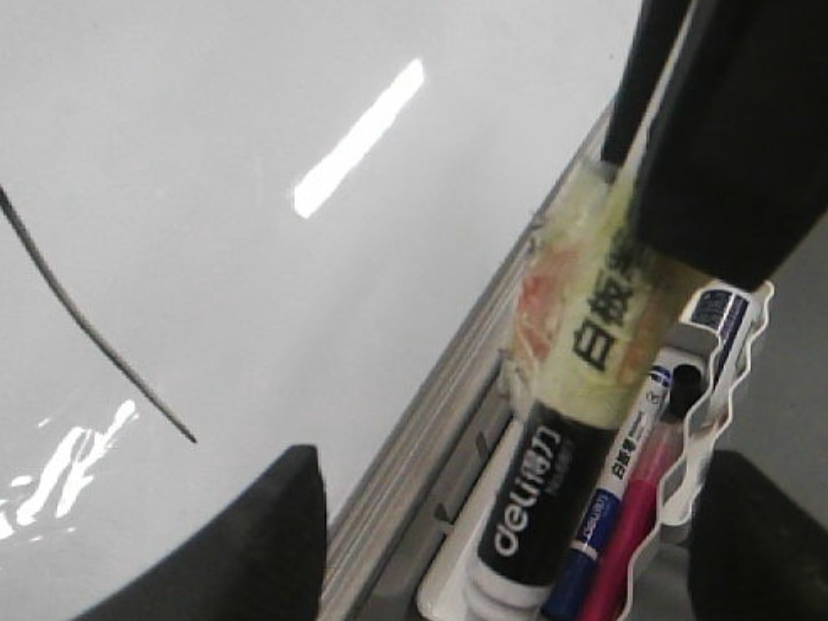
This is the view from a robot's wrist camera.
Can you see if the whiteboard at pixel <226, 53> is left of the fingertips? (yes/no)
yes
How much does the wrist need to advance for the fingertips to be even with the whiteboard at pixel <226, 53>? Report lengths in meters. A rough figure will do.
0.16 m
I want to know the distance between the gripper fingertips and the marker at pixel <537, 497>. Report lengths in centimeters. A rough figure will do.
2 cm
